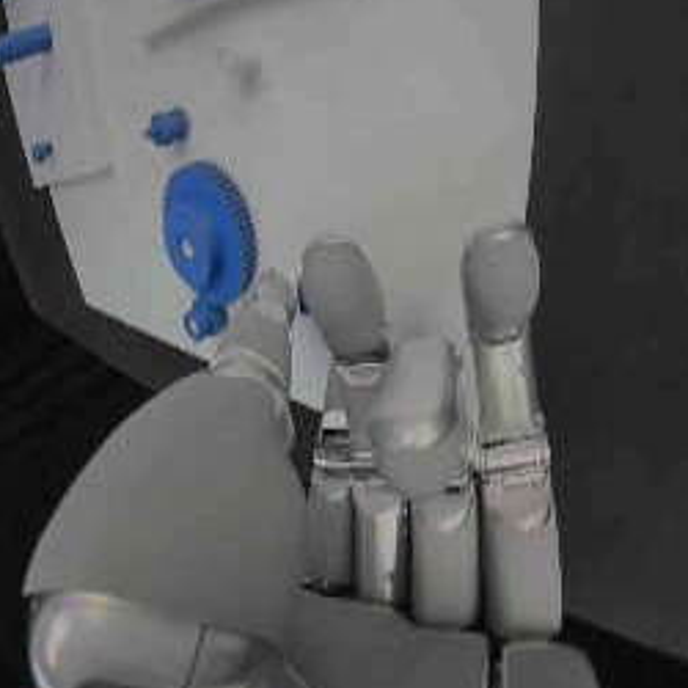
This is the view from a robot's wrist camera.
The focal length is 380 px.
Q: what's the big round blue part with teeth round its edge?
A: It's a blue gear.
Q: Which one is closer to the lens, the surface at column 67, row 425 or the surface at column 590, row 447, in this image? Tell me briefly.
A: Looks like the surface at column 590, row 447.
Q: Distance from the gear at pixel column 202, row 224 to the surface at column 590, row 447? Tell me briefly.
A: Just about 20.5 cm.
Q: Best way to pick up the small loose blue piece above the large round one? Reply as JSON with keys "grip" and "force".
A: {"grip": "pinch between thumb and fingertip", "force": "light"}
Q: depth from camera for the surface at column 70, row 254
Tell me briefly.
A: Looks like 29.1 cm.
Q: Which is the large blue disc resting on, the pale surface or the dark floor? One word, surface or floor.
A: Surface
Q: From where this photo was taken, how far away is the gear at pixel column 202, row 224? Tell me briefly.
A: Estimated at 17.9 cm.
